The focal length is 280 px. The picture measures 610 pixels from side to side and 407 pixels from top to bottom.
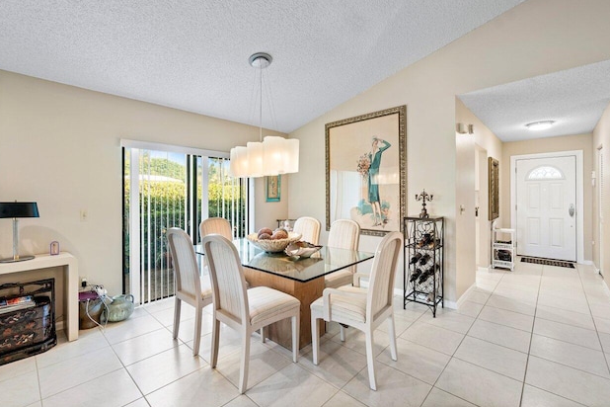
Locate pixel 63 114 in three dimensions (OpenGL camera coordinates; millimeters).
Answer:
(-2405, 893, -2799)

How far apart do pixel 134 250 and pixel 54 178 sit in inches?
41.5

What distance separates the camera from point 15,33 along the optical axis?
2.14 m

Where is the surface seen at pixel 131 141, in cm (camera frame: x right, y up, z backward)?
(-196, 70, -318)

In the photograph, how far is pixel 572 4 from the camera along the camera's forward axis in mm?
2412

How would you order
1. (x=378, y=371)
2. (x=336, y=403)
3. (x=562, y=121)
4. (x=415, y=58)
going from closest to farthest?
(x=336, y=403) < (x=378, y=371) < (x=415, y=58) < (x=562, y=121)

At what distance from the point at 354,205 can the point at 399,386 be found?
2473 mm

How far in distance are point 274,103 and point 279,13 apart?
61.7 inches

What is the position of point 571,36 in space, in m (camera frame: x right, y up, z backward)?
(2.40, 1.50, -2.44)

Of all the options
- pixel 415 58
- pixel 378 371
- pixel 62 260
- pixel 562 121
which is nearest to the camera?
pixel 378 371

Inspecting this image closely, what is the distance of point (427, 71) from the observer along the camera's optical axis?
328cm

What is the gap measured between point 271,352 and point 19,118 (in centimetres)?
309

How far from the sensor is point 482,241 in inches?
183

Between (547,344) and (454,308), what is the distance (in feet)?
2.91

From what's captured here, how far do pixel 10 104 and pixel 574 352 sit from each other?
17.4ft

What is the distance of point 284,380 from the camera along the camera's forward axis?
1961mm

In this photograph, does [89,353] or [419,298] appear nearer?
[89,353]

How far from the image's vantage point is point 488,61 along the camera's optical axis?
2.87m

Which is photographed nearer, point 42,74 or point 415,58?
point 42,74

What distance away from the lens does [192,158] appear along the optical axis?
378 cm

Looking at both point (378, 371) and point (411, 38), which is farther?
point (411, 38)

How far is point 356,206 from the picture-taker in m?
4.02

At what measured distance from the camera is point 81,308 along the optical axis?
9.13ft
